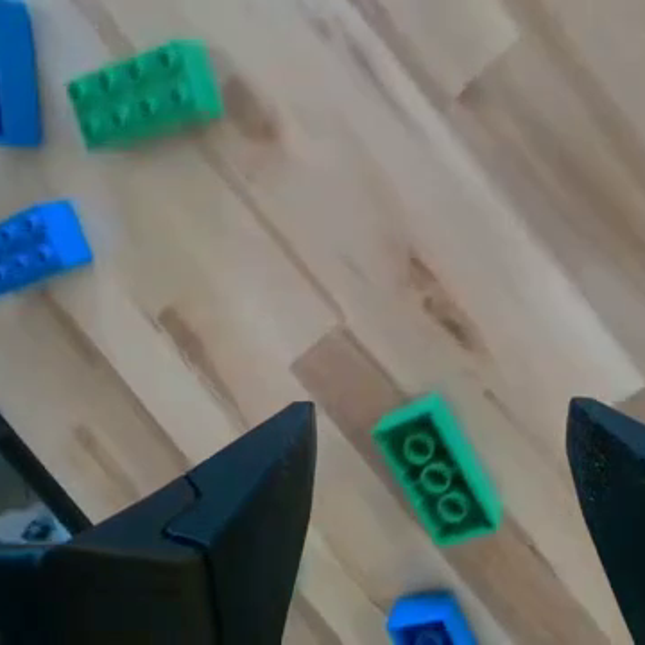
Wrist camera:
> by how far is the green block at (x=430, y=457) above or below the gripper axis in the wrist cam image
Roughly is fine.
93 millimeters down
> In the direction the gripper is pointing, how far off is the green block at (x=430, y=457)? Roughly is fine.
129 millimeters
